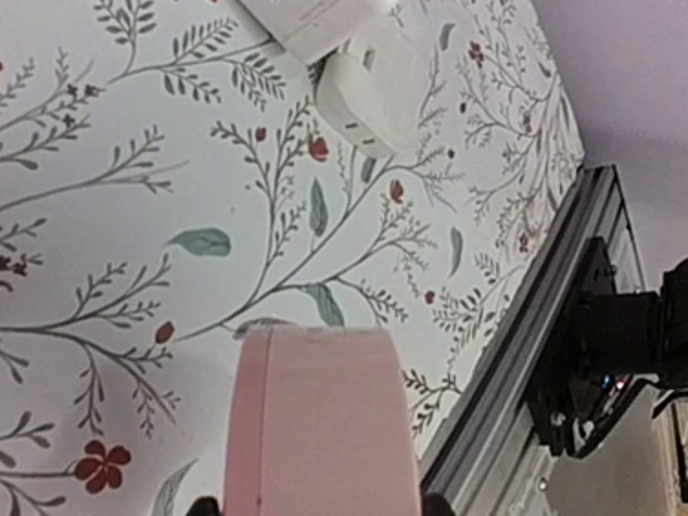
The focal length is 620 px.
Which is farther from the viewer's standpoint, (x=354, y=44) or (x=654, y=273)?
(x=654, y=273)

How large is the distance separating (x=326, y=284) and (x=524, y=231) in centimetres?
20.4

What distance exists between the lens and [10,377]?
0.156 m

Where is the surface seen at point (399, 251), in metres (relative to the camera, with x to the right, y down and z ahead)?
(0.027, -0.003, 0.300)

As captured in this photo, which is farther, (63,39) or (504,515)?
(504,515)

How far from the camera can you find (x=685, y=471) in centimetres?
83.3

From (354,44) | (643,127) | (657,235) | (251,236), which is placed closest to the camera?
(251,236)

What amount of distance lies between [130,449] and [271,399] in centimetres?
11.2

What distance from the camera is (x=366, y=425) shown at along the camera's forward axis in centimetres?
9.2

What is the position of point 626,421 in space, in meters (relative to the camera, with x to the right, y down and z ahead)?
(0.284, 0.168, 0.573)

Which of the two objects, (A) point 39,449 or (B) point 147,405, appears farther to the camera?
(B) point 147,405

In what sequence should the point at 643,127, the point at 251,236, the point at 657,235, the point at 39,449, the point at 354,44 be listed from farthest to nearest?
1. the point at 657,235
2. the point at 643,127
3. the point at 354,44
4. the point at 251,236
5. the point at 39,449

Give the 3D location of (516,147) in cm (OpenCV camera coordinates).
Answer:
(12.0, -7.5, 41.7)

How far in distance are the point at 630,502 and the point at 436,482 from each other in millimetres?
405

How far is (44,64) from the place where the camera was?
16.9cm

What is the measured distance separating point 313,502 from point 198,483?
0.443 feet

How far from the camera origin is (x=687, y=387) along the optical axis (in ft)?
1.272

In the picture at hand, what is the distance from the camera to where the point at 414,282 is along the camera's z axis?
307 millimetres

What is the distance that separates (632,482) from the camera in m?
0.589

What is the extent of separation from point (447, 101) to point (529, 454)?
0.770 ft

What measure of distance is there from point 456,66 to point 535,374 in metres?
0.205

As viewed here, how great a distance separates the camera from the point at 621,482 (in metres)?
0.556

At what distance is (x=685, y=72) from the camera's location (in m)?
0.503
